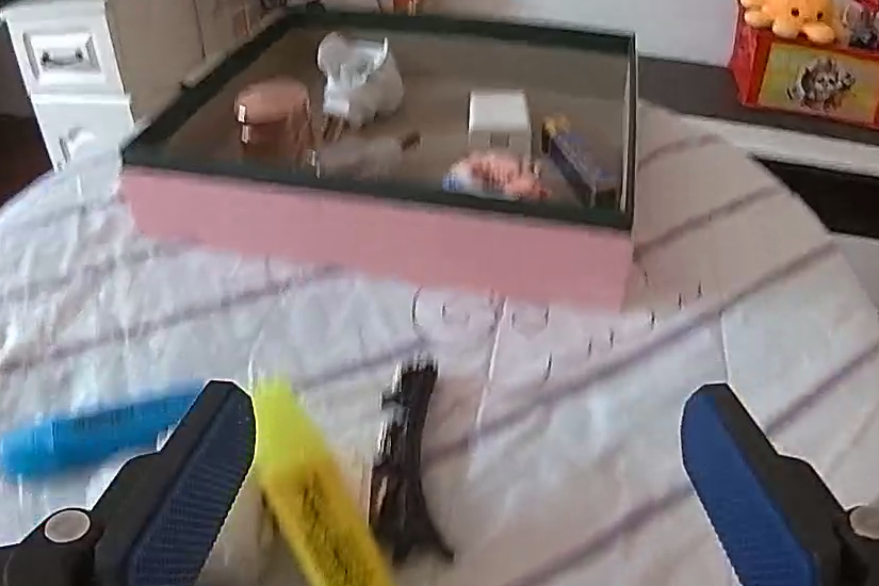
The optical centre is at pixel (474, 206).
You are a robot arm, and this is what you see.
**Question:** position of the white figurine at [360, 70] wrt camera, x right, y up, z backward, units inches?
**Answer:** [-2.9, 4.2, -17.9]

